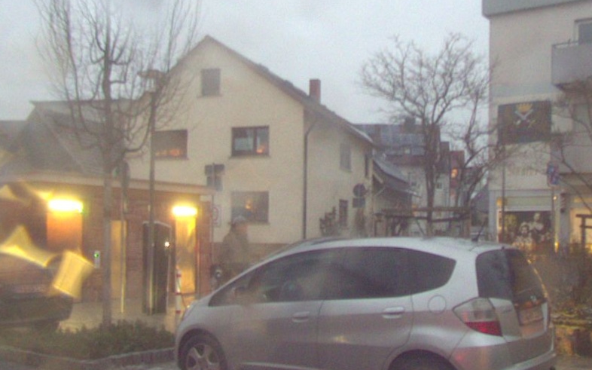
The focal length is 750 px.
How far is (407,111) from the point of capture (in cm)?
1195

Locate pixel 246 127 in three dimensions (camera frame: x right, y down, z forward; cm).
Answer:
(-204, -231, 3147)

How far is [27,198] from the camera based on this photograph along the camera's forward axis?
16857 mm

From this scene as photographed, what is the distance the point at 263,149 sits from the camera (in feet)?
126

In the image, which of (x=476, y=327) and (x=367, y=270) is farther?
(x=367, y=270)

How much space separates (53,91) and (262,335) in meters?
5.10

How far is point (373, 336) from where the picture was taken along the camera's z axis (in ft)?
20.0

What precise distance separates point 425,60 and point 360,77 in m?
1.04

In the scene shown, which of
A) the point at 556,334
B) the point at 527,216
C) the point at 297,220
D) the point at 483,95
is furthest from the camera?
the point at 297,220

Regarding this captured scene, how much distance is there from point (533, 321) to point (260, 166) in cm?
2540

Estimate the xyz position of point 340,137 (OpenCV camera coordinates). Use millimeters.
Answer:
(2146, -2207, 36178)

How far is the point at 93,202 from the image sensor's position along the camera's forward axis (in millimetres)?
18100

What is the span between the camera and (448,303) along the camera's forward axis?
5807mm

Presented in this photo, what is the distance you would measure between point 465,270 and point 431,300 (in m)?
0.34

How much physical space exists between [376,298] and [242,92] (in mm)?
25193

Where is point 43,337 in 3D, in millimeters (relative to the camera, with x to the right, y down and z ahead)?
(-3320, 1961, 9786)

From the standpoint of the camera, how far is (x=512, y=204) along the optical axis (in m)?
26.5

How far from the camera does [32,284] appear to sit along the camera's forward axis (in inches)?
421

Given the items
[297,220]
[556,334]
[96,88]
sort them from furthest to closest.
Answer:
[297,220], [96,88], [556,334]

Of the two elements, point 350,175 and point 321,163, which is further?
point 350,175

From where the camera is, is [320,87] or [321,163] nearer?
[321,163]

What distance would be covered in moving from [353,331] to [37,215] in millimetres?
12291

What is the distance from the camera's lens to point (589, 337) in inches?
353
